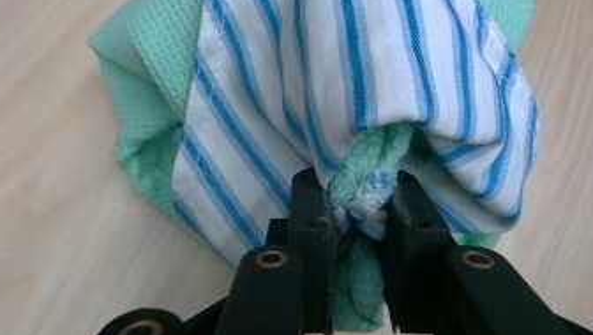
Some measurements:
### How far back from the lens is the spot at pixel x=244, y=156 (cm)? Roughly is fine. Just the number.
11

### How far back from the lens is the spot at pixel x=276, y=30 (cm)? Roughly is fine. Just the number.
10

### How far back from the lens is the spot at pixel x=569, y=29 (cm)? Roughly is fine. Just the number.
20

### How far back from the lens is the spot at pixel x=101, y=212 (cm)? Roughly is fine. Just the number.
15

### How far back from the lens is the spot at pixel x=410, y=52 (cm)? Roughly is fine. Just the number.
8

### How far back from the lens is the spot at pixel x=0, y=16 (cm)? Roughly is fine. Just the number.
18

